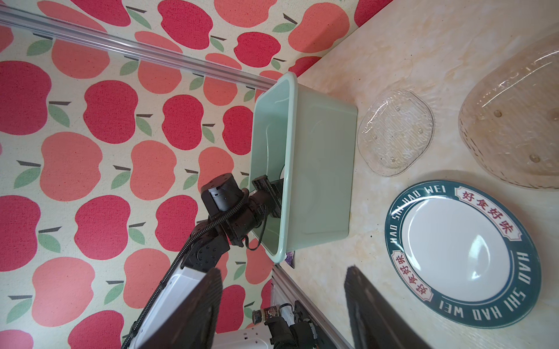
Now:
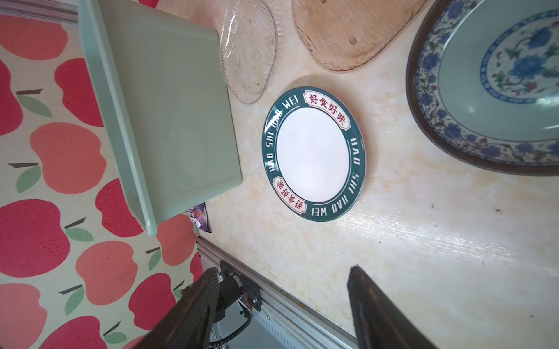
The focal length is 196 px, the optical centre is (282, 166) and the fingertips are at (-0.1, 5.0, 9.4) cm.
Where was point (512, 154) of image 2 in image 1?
out of view
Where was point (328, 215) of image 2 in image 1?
[465, 319]
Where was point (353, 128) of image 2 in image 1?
[525, 243]
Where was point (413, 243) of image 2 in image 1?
out of view
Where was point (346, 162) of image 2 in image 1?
[506, 273]
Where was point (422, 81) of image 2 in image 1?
out of view
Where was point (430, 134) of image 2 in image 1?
out of view
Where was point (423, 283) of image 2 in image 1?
out of view
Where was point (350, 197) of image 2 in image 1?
[506, 313]
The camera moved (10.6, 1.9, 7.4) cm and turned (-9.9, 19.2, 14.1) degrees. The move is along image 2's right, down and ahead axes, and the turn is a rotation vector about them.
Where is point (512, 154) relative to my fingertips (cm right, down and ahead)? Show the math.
Same point in image 1: out of view, so can't triangulate
Depth ≈ 14.9 cm
Right of the camera ≈ 17.6 cm
Down from the camera ≈ -0.8 cm
From the fingertips = (right, down, depth) - fingertips = (17.6, -0.8, 14.9) - (-0.1, 5.0, 9.4) = (17.7, -5.8, 5.5) cm
Is that point where the fingertips would close? no
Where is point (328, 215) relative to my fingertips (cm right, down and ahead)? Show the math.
Same point in image 1: (465, 319)
Lens distortion: small
Corrected for the turn = (465, 319) rotated by (9.9, -19.2, -14.1) degrees = (378, 219)
Disparity in x = 378 - 328 = 50 px
Pixels from centre = 378 - 282 = 96 px
Depth = (focal length * move right - pixels from centre * move ahead) / disparity = (196 * 10.6 - 96 * 7.4) / 50 = (2077.6 - 710.4) / 50 = 1367.2 / 50 = 27.3 cm
Right of the camera ≈ 6.4 cm
Down from the camera ≈ 6.5 cm
From the fingertips = (right, down, depth) - fingertips = (6.4, 6.5, 27.3) - (-0.1, 5.0, 9.4) = (6.5, 1.5, 17.9) cm
Is that point where the fingertips would close? no
